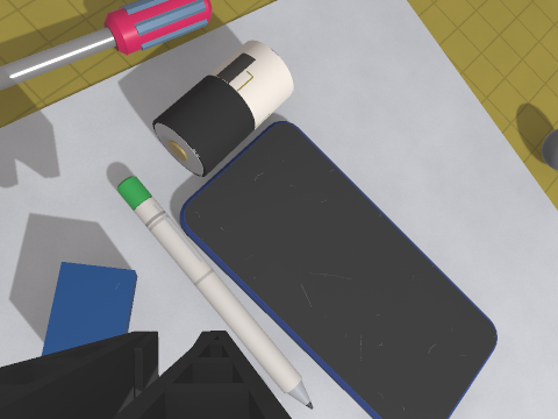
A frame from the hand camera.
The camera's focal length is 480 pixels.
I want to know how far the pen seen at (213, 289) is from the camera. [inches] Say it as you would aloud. eight inches
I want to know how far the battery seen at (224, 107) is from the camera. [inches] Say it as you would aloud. eight inches
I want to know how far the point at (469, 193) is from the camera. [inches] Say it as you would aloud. eleven inches
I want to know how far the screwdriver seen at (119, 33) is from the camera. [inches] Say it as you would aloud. nine inches
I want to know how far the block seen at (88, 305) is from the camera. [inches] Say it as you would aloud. seven inches
